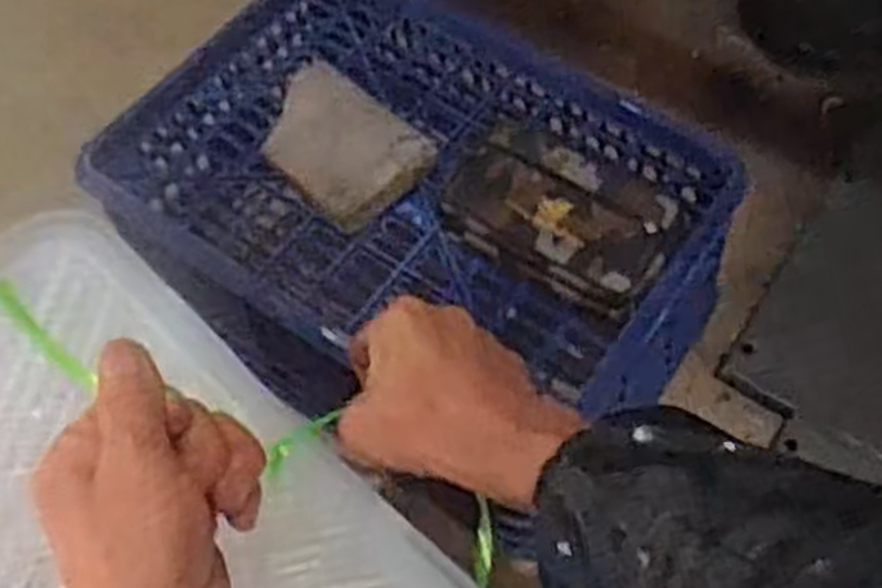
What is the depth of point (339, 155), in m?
0.797
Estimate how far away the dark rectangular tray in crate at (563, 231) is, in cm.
77.1
